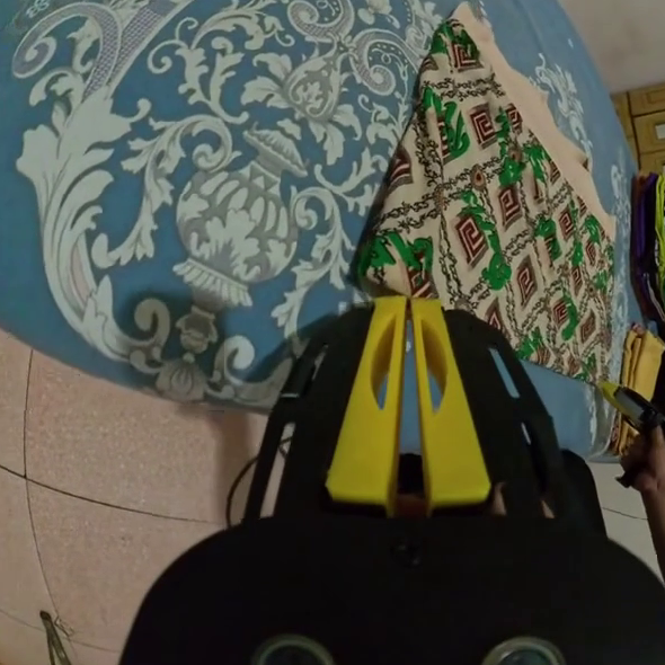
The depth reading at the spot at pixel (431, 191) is 33 cm.
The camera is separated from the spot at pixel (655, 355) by 84 cm.
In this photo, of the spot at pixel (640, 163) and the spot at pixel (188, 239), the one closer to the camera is the spot at pixel (188, 239).
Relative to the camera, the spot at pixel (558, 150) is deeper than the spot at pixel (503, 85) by 11 cm.
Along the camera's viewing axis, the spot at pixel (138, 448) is 91 cm out.
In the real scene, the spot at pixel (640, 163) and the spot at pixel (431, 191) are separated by 336 cm, point to point.
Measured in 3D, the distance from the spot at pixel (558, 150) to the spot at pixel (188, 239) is 73 cm.
